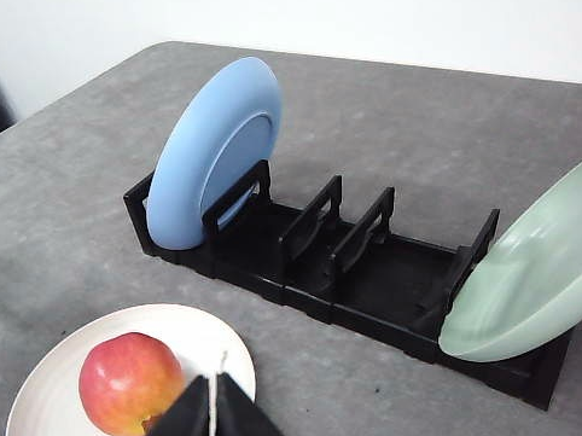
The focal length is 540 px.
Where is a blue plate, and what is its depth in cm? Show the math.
Location: (226, 131)
Edge pixels: (150, 231), (273, 74)
Apparent span = sqrt((273 - 150)^2 + (231 - 74)^2) = 199 px
Real span ≈ 18.1 cm
Distance from the camera = focal length * real span / apparent span = 540 * 18.1 / 199 = 49.1 cm
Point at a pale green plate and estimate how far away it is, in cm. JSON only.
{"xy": [523, 296], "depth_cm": 41.6}
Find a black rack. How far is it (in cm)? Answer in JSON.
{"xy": [382, 284], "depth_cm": 48.9}
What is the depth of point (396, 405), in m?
0.407
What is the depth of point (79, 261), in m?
0.619
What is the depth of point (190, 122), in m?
0.433
